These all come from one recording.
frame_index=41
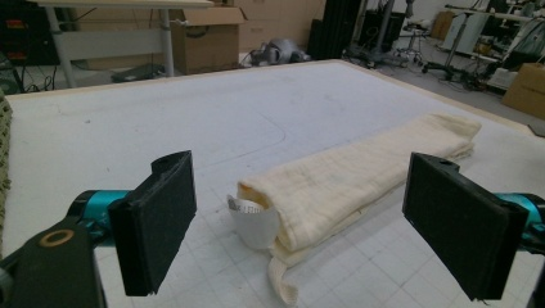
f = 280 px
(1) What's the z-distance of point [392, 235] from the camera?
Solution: The camera depth at point [392, 235] is 213 mm.
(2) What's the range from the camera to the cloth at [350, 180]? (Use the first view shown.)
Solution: From the lens, the cloth at [350, 180] is about 231 mm away.
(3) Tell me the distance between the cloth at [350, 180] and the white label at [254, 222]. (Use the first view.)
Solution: Measured point to point, the cloth at [350, 180] and the white label at [254, 222] are 100 mm apart.
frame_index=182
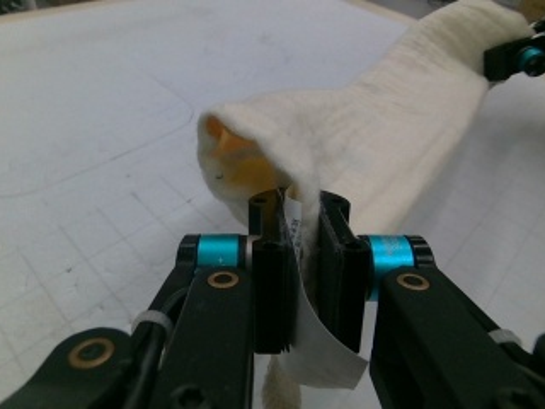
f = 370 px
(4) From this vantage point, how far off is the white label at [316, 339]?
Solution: The white label at [316, 339] lies at roughly 80 mm from the camera.
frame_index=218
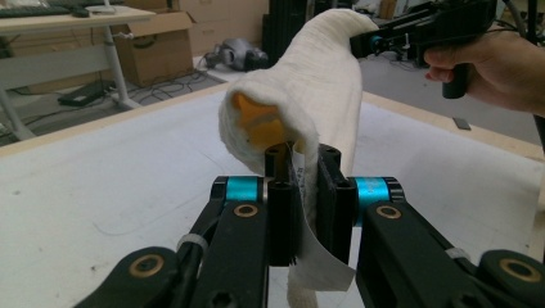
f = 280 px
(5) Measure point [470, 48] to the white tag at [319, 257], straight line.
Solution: A straight line from point [470, 48] to the white tag at [319, 257] would be 304 mm long.
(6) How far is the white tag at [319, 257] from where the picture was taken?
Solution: The range from the camera to the white tag at [319, 257] is 79 mm.
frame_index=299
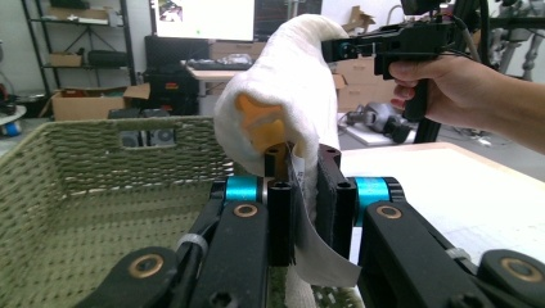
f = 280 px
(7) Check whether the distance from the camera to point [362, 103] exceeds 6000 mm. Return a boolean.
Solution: false
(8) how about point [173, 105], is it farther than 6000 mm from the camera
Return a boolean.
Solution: false
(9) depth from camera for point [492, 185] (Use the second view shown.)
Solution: The depth of point [492, 185] is 249 mm.
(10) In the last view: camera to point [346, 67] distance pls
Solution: From the lens, point [346, 67] is about 2923 mm away.
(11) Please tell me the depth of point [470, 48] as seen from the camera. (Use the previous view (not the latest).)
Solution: From the look of it, point [470, 48] is 278 mm from the camera.
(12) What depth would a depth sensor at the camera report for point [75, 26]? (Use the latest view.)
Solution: The distance from the camera to point [75, 26] is 2547 mm.
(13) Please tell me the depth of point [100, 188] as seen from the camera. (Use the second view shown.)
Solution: Point [100, 188] sits 199 mm from the camera.
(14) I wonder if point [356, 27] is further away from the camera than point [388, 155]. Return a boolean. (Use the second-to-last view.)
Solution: false
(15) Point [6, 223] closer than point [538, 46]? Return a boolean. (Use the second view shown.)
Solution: true
